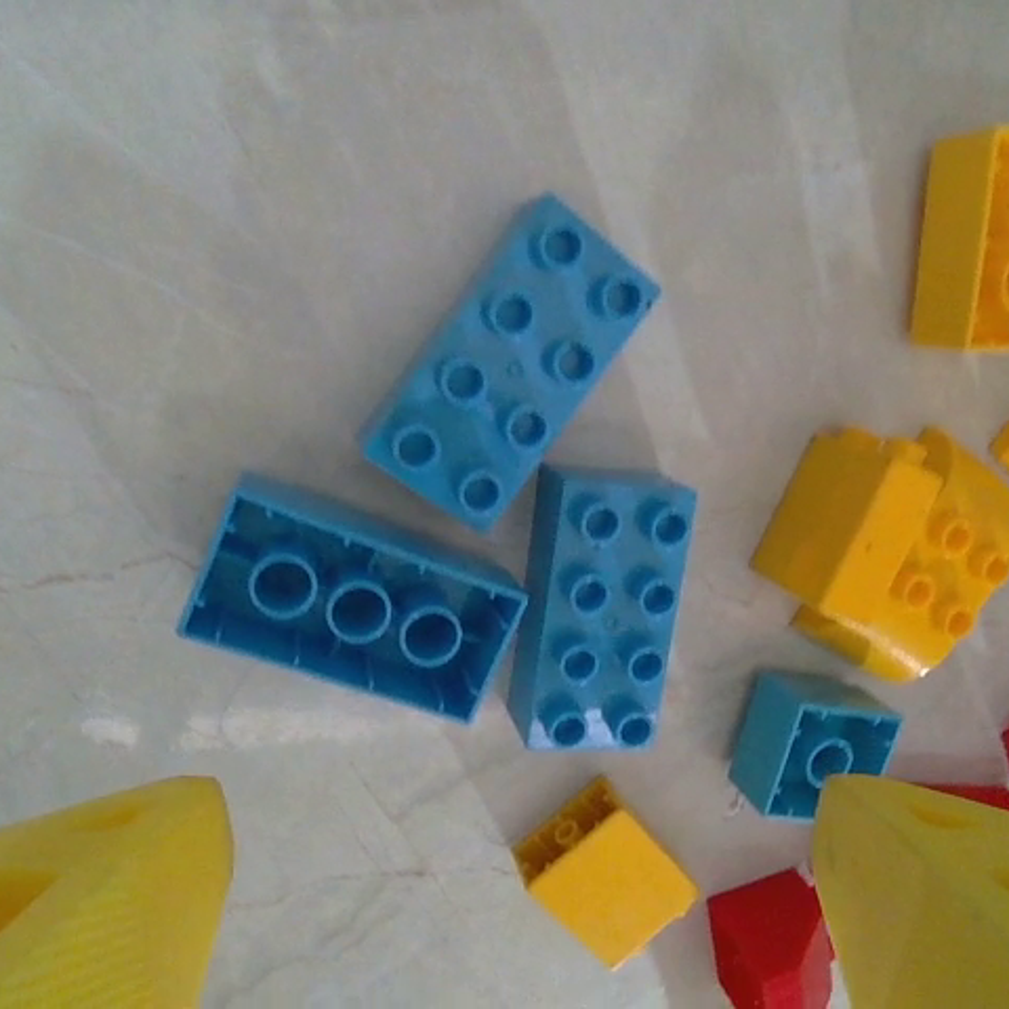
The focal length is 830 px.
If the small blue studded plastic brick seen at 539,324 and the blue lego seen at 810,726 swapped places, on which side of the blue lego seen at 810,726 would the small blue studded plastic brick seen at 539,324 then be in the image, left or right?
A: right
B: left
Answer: A: right
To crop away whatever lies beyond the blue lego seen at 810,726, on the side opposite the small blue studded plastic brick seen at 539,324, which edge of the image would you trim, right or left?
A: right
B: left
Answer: A: right
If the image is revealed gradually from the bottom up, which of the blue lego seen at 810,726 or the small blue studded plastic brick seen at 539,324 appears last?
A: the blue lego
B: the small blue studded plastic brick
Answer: B: the small blue studded plastic brick
